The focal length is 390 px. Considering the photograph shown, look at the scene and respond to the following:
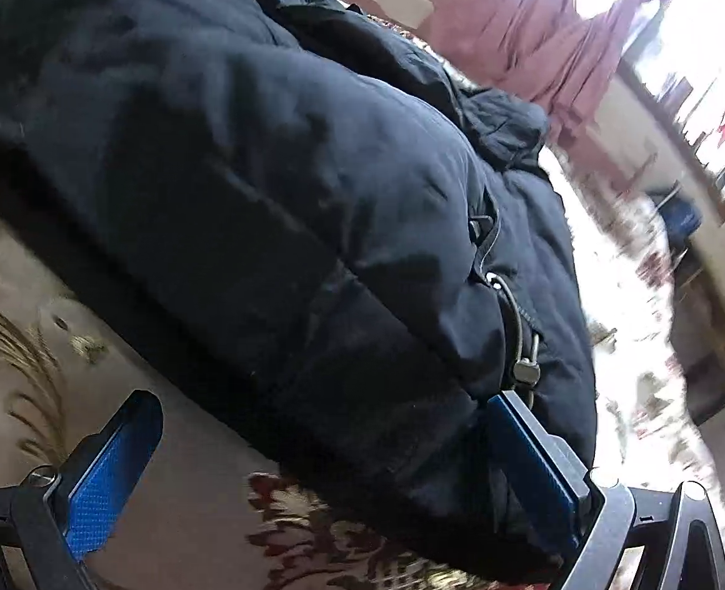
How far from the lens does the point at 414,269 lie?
110mm

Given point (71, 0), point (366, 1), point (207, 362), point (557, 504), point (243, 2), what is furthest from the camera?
point (366, 1)

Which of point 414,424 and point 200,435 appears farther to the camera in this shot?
point 200,435

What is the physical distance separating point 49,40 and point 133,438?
0.609 feet

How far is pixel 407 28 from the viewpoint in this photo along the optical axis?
3.794 feet

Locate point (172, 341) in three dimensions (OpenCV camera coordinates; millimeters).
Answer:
(-50, 13, 93)

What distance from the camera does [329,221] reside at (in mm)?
101

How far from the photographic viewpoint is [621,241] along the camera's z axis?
103.3cm

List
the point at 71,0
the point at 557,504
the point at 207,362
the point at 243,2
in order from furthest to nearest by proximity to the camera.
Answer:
the point at 243,2 → the point at 71,0 → the point at 207,362 → the point at 557,504

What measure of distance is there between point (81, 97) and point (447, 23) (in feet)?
4.614

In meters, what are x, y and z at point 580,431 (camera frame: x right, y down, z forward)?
(0.086, 0.052, 0.125)

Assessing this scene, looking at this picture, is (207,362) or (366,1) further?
(366,1)

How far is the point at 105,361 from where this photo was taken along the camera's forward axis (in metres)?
0.120

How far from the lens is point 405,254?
110 mm

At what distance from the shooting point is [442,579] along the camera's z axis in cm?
13.1

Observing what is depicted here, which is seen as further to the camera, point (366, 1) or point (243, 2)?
point (366, 1)

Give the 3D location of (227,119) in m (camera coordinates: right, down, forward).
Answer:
(-0.039, -0.052, 0.100)

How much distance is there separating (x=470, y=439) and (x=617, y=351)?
28.6 centimetres

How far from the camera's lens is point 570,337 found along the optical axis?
15.7cm

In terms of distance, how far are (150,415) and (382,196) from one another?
9.5 cm

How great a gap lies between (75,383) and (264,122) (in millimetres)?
117

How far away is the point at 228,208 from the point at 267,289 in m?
0.024

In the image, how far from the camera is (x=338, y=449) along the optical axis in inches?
3.67
